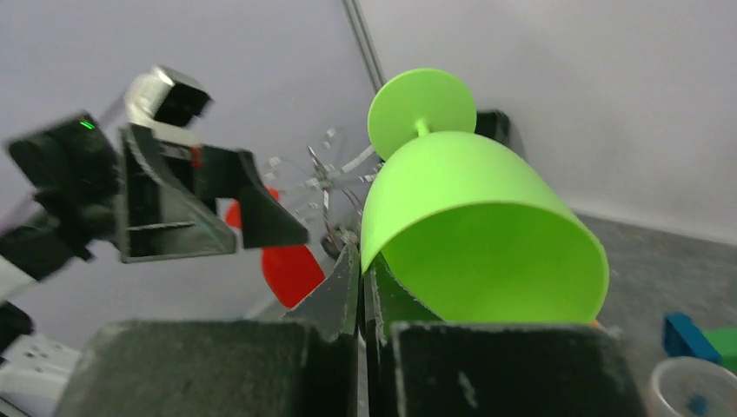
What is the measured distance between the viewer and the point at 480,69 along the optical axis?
76.4 cm

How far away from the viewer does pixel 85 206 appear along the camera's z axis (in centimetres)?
33.5

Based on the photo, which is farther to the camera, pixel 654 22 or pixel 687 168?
pixel 687 168

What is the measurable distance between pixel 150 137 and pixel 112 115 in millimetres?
515

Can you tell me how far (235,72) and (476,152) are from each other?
775 millimetres

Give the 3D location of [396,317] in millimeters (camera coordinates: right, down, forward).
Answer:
(6, 22, 78)

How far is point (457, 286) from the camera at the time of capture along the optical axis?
0.571 feet

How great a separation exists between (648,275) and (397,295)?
64.3cm

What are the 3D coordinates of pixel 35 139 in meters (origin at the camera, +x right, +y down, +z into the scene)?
(-0.265, -0.056, 0.297)

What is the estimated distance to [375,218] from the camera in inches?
5.21

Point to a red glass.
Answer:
(290, 264)

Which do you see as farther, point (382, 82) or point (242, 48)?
point (382, 82)

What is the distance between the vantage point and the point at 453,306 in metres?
0.169

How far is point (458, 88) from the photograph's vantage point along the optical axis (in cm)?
24.6

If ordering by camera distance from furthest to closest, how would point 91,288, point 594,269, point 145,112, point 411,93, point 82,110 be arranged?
point 91,288
point 82,110
point 145,112
point 411,93
point 594,269

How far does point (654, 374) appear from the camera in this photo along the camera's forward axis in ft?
0.991

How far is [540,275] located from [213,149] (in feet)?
0.998

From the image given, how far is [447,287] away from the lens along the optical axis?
0.175m
